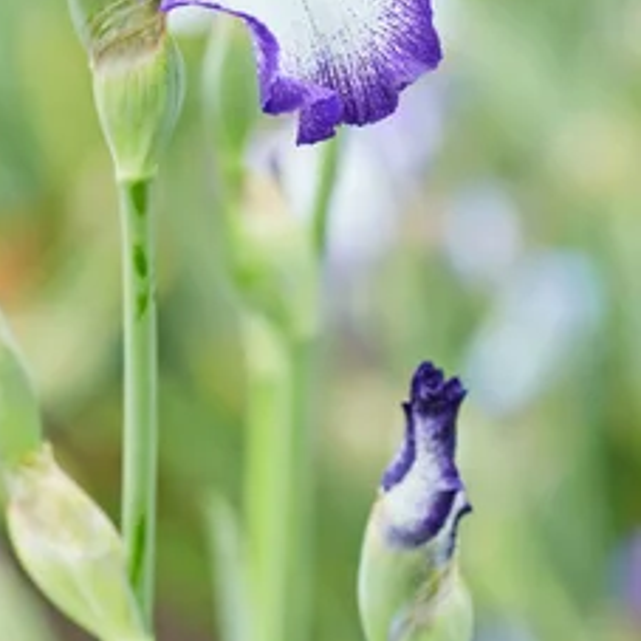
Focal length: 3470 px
Of the point at 374,4 and the point at 21,433, the camera is farther from the point at 21,433.
Measured point to point, the green stem @ 139,388 and the point at 374,4 are 4 in apart.
The estimated depth of the green stem @ 139,388 from the camera is 26 in.
